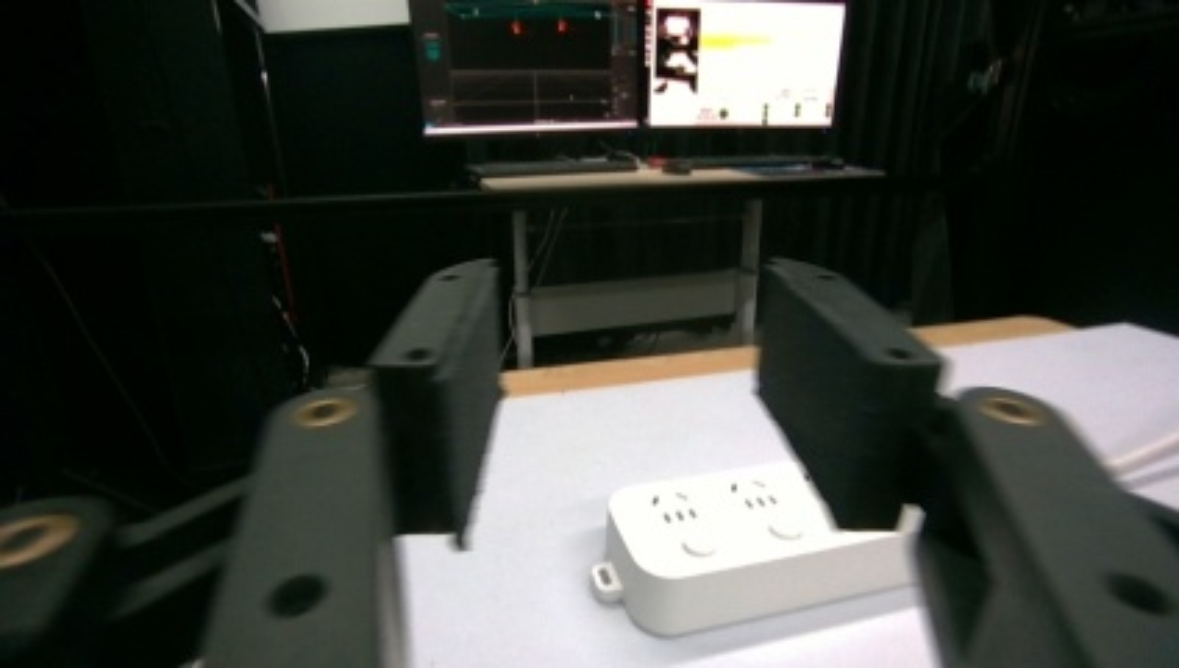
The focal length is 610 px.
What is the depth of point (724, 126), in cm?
189.2
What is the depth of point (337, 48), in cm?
185.0
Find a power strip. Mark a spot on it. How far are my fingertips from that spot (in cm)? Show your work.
Where the fingertips would meet: at (643, 345), depth ≈ 11.2 cm
Power strip: at (746, 546), depth ≈ 26.6 cm
Ahead = object depth - fingertip depth = 26.6 - 11.2 = 15.4 cm
Right of the fingertips ≈ 5.9 cm
Down from the fingertips ≈ 9.2 cm
Straight-line distance = √(ahead² + right² + down²) = √(15.4² + 5.9² + 9.2²) = 18.9 cm
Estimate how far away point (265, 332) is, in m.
1.44
